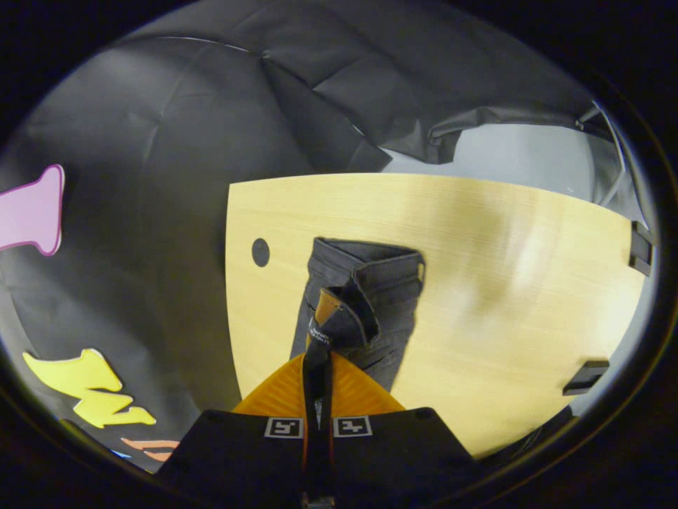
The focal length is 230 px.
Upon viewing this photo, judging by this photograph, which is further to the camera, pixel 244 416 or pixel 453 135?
pixel 453 135

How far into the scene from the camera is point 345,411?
0.07m

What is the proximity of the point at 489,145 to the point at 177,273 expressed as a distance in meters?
1.24

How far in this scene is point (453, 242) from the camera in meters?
0.24

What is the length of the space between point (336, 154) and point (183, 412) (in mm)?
1211

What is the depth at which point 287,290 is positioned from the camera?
0.41 m

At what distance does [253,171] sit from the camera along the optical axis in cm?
56.4

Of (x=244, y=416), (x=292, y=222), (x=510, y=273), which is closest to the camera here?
(x=244, y=416)

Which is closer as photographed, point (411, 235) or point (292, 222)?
point (411, 235)

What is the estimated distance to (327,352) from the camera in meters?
0.13

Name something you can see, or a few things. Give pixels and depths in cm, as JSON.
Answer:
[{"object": "jeans", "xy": [388, 283], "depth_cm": 23.5}, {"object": "table", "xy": [498, 247], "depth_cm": 20.7}]

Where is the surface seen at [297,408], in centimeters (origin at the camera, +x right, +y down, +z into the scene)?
(-1.6, 7.5, 7.5)

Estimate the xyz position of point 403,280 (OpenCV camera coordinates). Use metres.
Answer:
(0.073, 0.032, 0.247)

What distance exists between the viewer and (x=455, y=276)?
23.8cm

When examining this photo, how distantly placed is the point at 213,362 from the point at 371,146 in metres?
1.12

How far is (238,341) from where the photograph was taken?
1.799 ft

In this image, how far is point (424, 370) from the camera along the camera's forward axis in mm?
262

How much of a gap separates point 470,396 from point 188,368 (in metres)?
0.67
